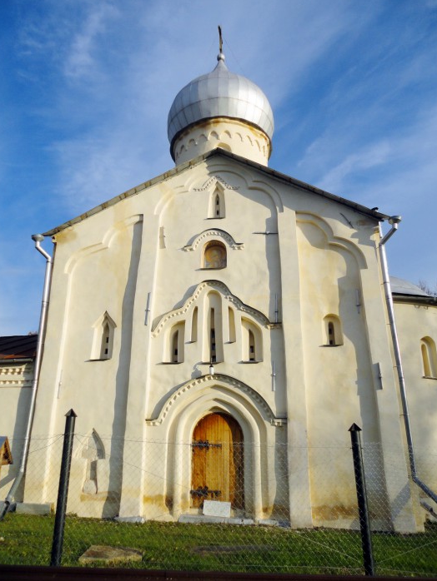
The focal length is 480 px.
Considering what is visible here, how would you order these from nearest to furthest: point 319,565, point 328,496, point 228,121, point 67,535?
point 319,565
point 67,535
point 328,496
point 228,121

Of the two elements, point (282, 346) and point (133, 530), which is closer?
point (133, 530)

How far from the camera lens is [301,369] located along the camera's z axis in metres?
10.4

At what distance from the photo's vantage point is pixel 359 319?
35.6ft

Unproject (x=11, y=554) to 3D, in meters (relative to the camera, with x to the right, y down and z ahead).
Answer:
(-2.75, 3.51, 6.36)

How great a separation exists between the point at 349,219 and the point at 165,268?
15.5ft

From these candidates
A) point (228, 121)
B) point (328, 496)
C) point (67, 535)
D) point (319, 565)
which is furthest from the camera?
point (228, 121)

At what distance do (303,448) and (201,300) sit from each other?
4.07m

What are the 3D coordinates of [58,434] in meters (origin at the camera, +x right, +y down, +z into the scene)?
(-3.66, 3.31, 10.98)

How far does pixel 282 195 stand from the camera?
1243 cm

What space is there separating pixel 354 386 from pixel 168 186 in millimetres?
7091

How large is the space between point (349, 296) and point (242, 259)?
8.95 feet

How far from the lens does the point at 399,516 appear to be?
9092 millimetres

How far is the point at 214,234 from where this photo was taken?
1233 cm

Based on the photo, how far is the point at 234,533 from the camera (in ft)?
27.5

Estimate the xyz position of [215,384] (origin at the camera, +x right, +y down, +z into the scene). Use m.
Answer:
(-0.07, 2.10, 10.69)

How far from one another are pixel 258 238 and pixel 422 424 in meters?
5.80

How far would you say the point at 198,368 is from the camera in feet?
35.7

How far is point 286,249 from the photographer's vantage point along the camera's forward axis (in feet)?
38.4

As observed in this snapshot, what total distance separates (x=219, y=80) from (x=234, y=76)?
80 cm

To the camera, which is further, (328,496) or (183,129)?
(183,129)

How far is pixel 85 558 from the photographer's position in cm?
611

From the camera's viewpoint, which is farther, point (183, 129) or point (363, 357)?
point (183, 129)
